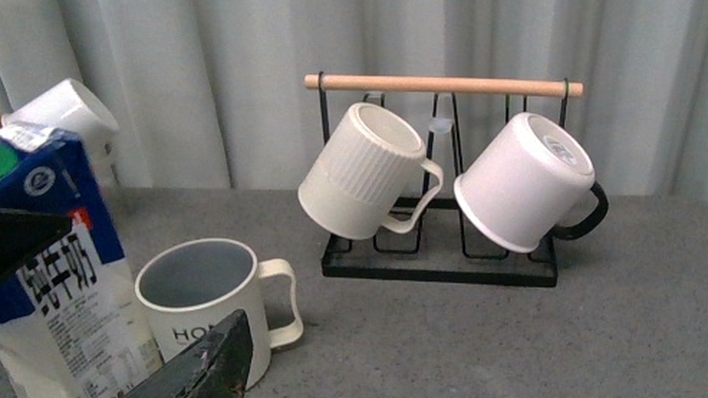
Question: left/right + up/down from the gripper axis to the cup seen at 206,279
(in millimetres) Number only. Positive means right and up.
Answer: [-183, -210]

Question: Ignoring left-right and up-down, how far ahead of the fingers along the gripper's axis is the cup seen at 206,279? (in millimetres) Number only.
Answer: 277

